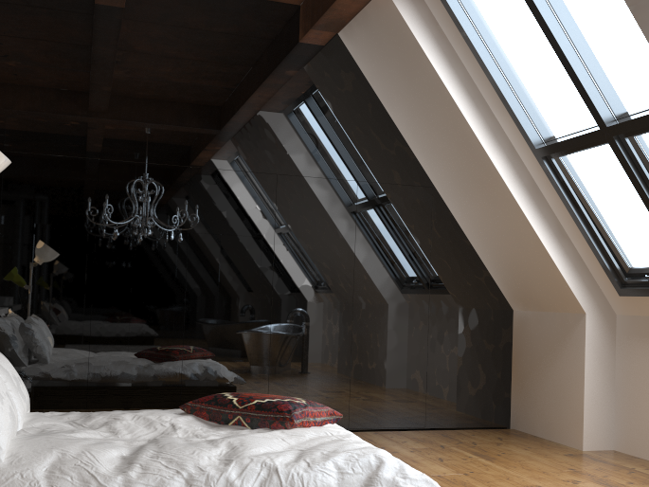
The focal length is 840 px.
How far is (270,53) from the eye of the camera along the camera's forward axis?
21.8 feet

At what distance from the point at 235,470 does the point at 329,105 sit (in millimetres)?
4019

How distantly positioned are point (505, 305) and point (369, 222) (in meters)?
1.41

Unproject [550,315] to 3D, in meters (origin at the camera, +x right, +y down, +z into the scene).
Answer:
(1.79, 0.57, 6.53)

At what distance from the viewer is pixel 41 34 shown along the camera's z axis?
6183 millimetres

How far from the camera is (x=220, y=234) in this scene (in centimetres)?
646

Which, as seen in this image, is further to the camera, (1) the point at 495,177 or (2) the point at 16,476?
(1) the point at 495,177

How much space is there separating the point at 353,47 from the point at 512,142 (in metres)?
1.58

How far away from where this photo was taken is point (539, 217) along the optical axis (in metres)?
6.00

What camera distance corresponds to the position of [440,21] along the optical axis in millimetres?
5824

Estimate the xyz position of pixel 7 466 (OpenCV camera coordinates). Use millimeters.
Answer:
(-1136, 801, 3073)

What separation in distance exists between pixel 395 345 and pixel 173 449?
357cm

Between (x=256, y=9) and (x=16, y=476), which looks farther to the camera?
(x=256, y=9)

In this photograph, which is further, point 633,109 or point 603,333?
point 603,333

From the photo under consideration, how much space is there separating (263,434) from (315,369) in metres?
2.74

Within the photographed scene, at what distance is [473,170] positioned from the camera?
6230 mm

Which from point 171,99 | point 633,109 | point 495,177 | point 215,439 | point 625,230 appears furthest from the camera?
point 171,99

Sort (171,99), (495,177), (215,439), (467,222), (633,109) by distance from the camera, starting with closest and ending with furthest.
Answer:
(215,439) < (633,109) < (495,177) < (171,99) < (467,222)

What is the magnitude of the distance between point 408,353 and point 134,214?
7.97 feet

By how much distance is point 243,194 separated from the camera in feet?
21.4

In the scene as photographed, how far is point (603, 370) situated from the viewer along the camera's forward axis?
608cm

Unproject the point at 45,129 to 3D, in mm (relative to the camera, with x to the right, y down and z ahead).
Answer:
(-1987, -815, 6156)

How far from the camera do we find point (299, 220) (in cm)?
664
